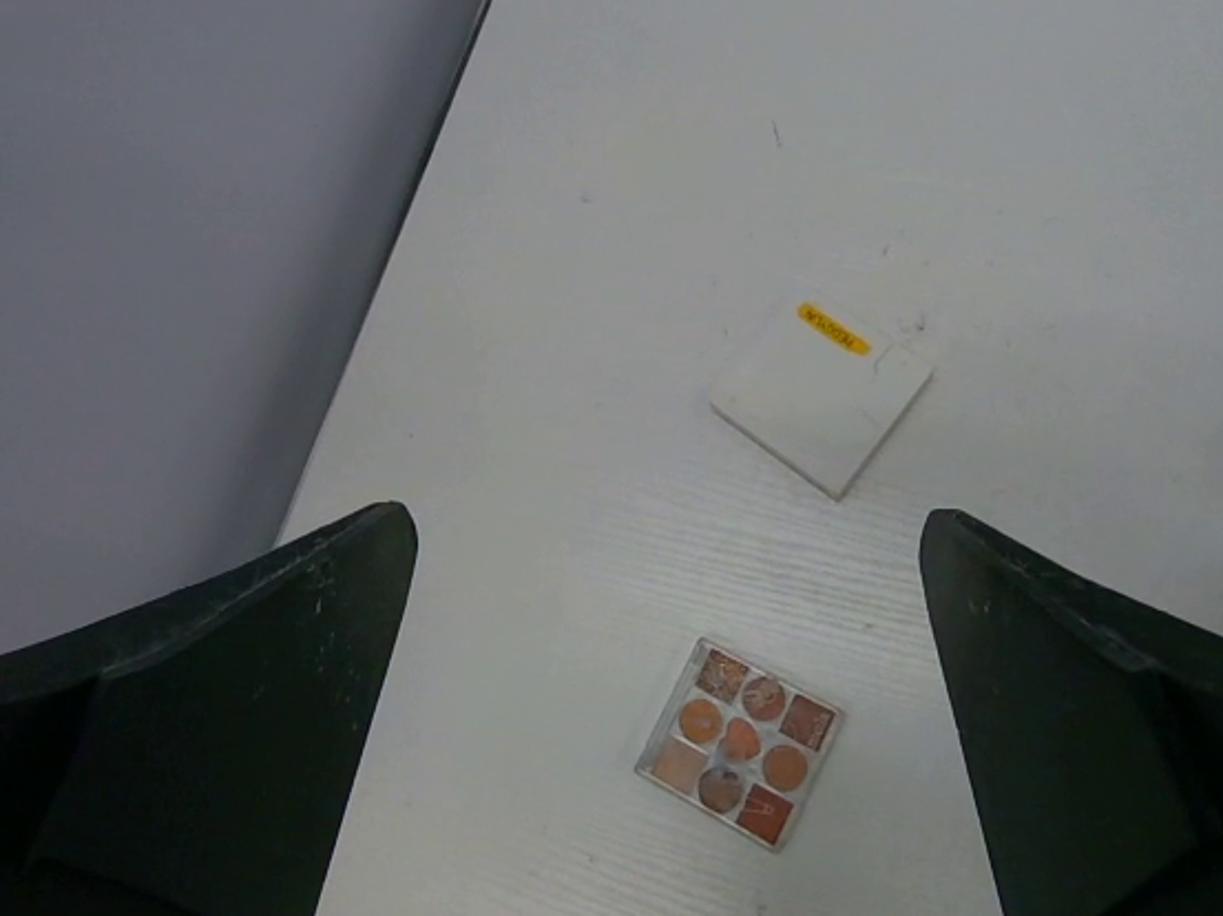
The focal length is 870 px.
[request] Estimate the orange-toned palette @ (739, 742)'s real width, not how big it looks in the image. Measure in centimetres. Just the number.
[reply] 7.0
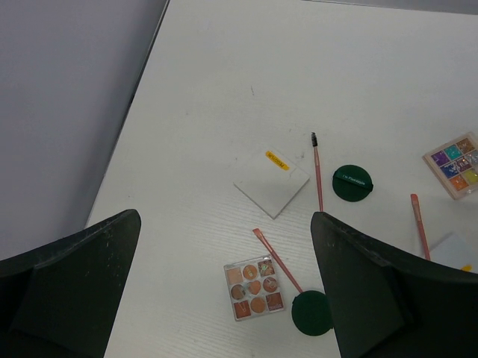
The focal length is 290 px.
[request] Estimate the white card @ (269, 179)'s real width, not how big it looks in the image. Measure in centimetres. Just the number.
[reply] 7.8
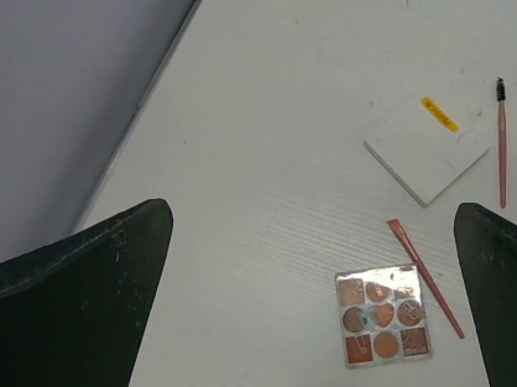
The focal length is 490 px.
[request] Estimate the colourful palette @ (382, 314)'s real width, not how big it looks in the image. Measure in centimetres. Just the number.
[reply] 6.3
